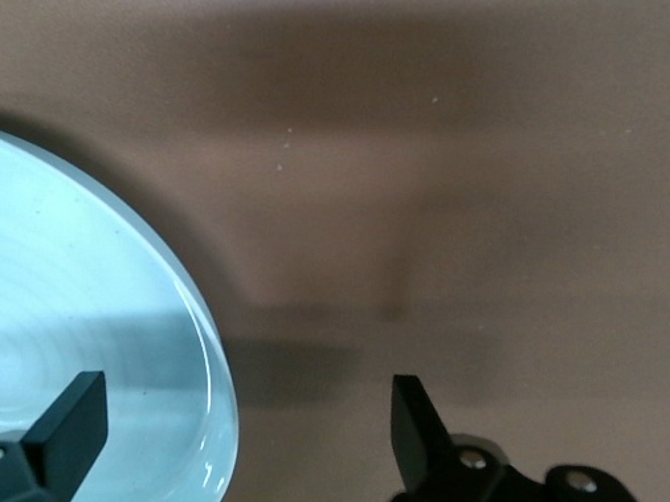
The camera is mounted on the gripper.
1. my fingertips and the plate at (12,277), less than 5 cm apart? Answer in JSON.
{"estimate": false}
